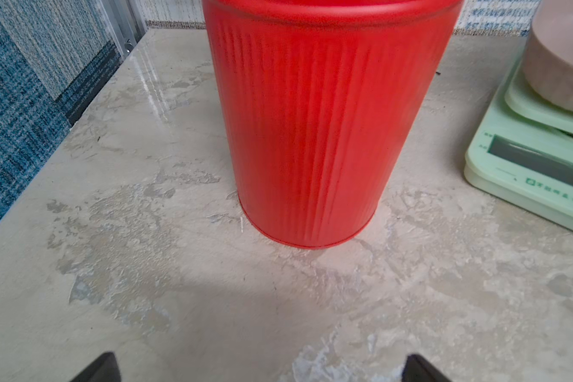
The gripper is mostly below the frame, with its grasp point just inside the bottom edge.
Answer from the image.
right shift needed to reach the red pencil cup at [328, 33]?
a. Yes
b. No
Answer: a.
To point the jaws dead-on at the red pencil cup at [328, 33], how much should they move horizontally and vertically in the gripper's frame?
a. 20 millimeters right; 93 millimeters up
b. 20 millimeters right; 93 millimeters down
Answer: a.
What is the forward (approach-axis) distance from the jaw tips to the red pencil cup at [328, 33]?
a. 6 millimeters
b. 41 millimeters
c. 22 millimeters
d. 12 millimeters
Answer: b.
